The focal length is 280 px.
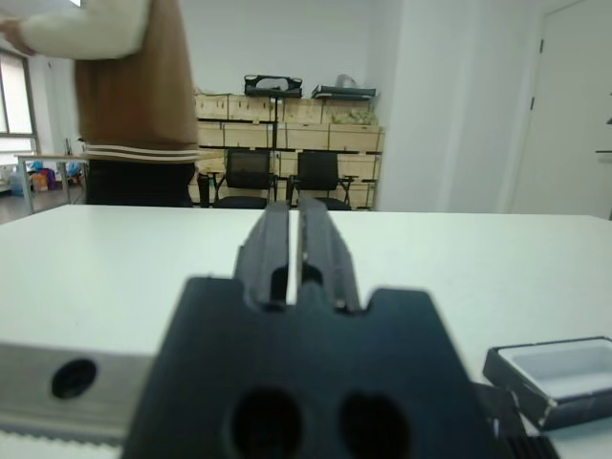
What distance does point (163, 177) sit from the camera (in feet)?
2.729

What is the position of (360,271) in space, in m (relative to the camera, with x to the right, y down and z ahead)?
(0.090, 0.052, 0.371)

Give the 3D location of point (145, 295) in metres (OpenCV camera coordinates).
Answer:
(-0.153, 0.068, 0.295)

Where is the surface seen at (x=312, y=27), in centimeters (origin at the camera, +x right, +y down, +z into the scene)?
(23.8, -240.0, 329.6)

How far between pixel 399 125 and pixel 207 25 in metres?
2.570

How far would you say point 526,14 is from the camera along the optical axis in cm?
234.1

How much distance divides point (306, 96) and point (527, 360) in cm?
361.2

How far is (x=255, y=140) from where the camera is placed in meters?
3.073

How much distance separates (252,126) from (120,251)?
9.451 ft

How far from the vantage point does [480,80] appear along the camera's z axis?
2498mm

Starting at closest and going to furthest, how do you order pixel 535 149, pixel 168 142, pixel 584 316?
pixel 584 316, pixel 168 142, pixel 535 149

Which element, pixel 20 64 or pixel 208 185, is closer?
pixel 208 185

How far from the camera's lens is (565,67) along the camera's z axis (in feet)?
6.825

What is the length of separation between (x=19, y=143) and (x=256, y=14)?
418.4 centimetres

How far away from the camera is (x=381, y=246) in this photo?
476 mm

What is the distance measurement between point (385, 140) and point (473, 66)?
95.2cm

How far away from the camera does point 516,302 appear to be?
30.0 cm

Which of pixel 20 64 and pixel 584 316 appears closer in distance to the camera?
pixel 584 316

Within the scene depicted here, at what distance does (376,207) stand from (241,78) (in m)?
2.255

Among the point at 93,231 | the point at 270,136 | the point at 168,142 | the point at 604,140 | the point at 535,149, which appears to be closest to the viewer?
the point at 93,231

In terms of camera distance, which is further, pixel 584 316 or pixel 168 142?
pixel 168 142

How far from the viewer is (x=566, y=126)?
6.793 ft

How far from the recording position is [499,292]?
32.2 centimetres
